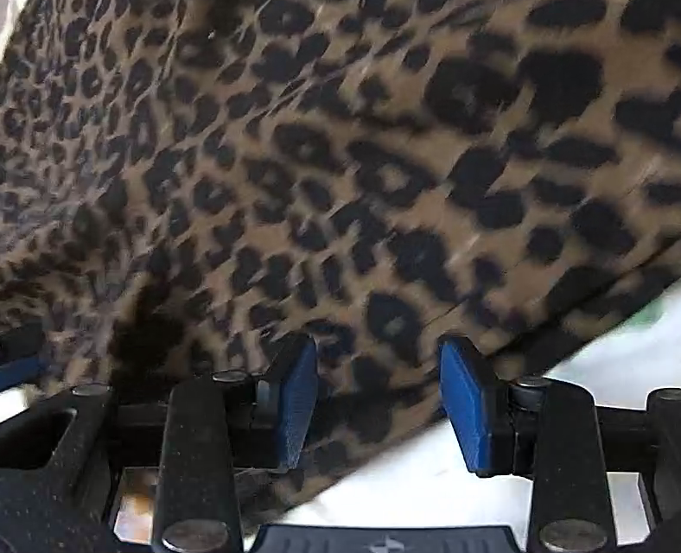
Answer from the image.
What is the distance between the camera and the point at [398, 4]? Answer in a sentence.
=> The range from the camera to the point at [398, 4] is 22.1 cm.
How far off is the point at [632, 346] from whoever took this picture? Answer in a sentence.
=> In this image, the depth of the point at [632, 346] is roughly 15.1 cm.
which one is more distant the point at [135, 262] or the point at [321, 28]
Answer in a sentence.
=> Of the point at [135, 262] and the point at [321, 28], the camera is farther from the point at [135, 262].
